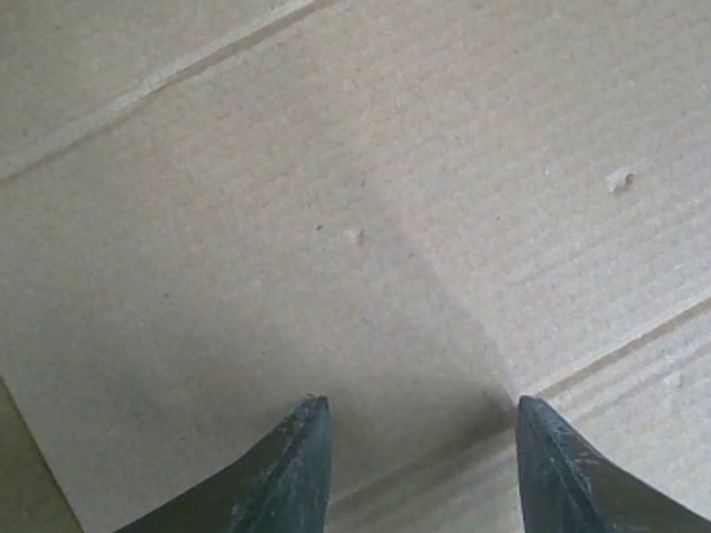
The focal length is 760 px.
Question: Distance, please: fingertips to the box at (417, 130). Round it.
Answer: Estimated at 6 centimeters.

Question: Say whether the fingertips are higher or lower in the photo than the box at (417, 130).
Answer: The fingertips are lower in the photo.

